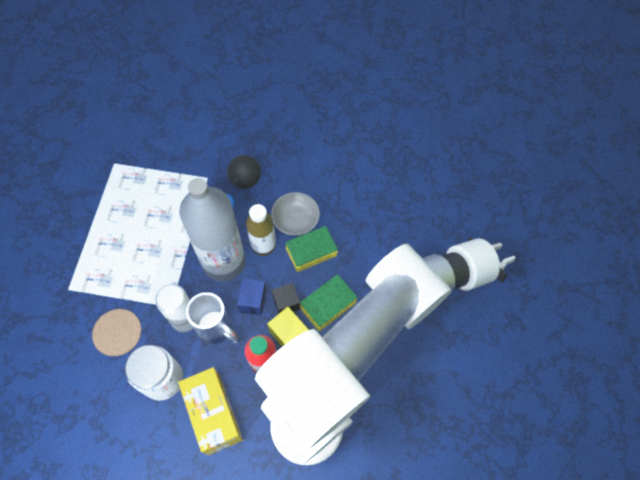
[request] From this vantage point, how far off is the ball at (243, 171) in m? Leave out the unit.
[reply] 1.192
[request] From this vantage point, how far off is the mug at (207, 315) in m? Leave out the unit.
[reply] 1.130
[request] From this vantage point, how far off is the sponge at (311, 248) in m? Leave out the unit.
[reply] 1.161
